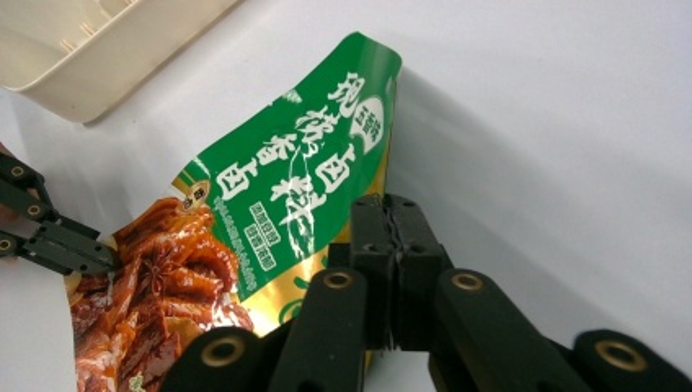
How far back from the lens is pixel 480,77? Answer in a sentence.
Pixel 480,77 is at a depth of 196 millimetres.
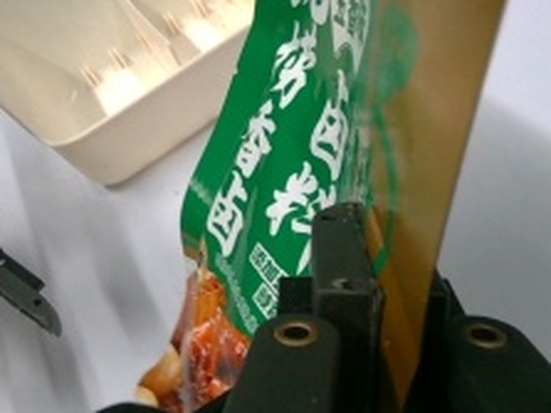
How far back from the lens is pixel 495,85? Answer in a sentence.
Pixel 495,85 is at a depth of 286 millimetres.
